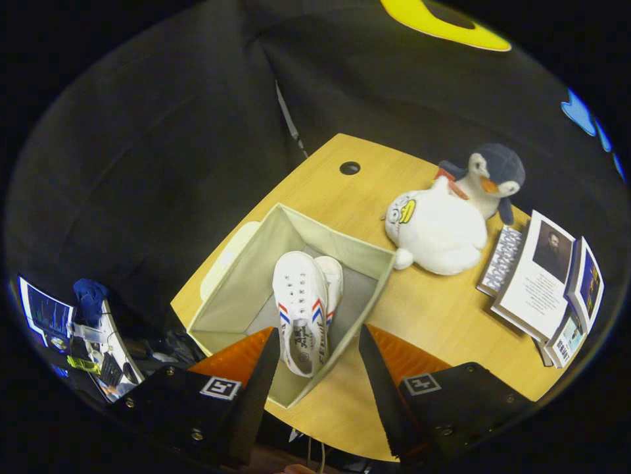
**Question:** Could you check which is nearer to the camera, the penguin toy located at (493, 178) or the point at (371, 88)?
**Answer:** penguin toy located at (493, 178)

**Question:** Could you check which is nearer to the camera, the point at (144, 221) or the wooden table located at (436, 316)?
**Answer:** wooden table located at (436, 316)

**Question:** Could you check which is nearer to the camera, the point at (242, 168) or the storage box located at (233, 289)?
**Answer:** storage box located at (233, 289)

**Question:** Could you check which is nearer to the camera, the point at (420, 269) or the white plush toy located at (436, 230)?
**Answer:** white plush toy located at (436, 230)

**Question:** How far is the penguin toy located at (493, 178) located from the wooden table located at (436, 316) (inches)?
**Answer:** 12

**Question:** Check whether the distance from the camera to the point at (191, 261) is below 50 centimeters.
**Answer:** nope

